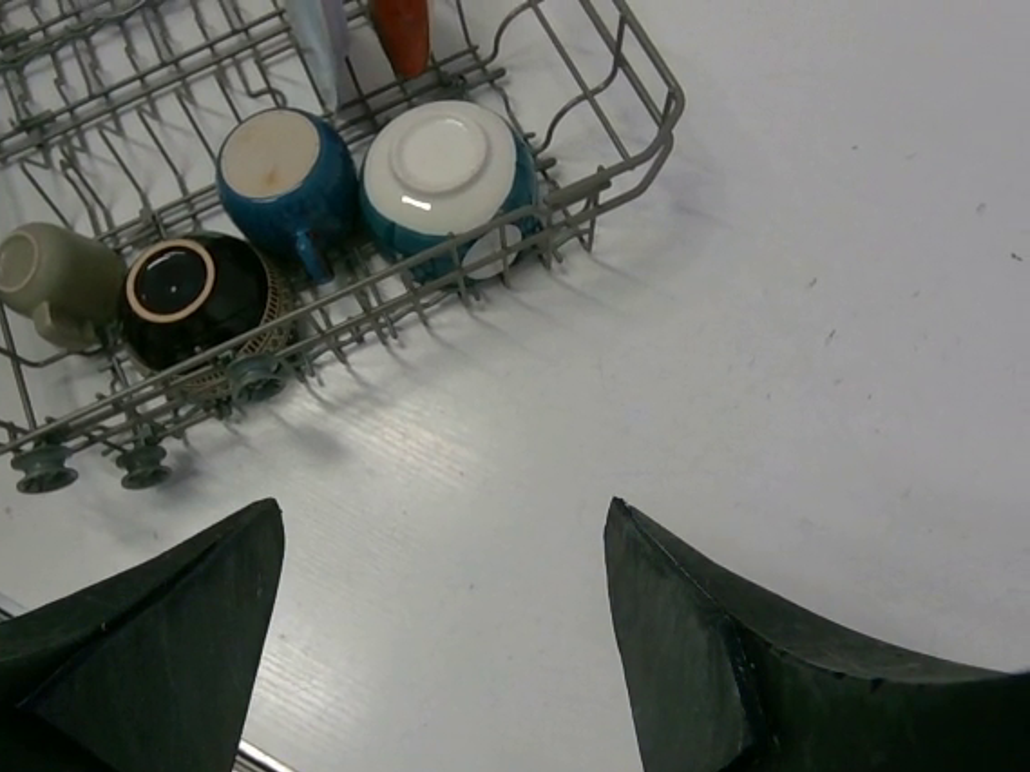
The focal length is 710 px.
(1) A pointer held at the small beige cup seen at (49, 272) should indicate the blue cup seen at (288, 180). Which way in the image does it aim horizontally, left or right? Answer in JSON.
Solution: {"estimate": "right"}
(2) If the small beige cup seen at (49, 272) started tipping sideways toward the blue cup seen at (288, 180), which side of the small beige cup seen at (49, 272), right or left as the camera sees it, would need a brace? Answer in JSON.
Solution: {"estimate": "right"}
